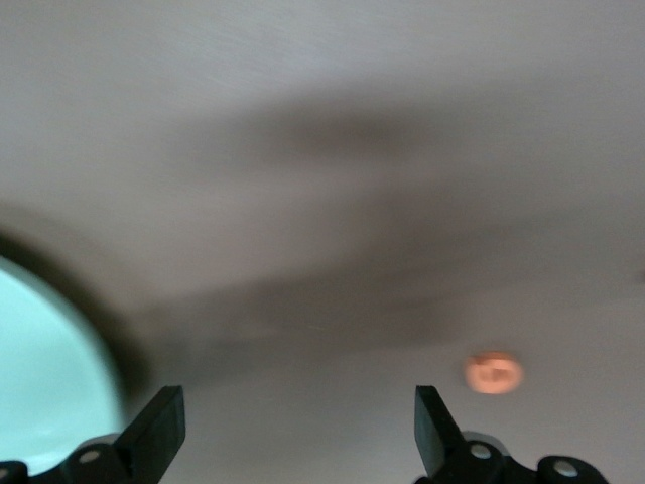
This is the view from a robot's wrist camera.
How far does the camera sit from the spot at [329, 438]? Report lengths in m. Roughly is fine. 0.25 meters.
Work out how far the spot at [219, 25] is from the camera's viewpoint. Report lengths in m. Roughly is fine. 0.16 meters.
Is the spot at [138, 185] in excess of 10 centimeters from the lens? Yes.
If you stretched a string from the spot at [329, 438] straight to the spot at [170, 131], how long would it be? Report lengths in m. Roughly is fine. 0.20 meters.
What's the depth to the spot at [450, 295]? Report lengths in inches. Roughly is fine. 8 inches.
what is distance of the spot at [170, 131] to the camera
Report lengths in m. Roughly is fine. 0.18 meters.
